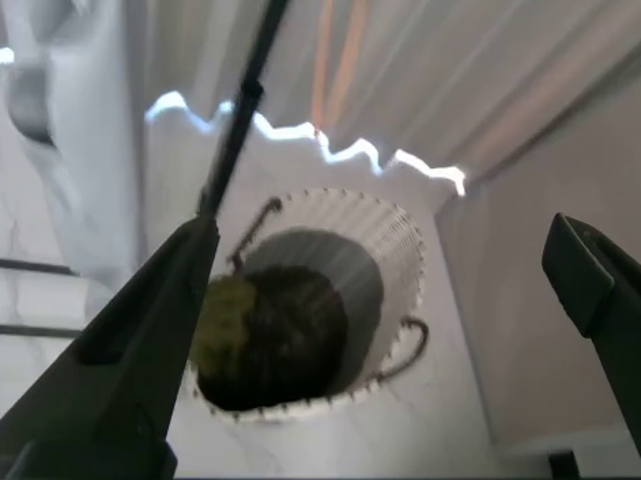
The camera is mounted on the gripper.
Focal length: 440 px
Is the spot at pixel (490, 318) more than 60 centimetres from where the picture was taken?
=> Yes.
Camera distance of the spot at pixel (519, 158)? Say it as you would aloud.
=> One hundred thirty-two centimetres.
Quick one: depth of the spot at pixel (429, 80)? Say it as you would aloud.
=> One hundred twenty-six centimetres.
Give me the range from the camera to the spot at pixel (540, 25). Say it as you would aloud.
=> One hundred twelve centimetres.
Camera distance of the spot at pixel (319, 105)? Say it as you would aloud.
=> One hundred thirty-eight centimetres.
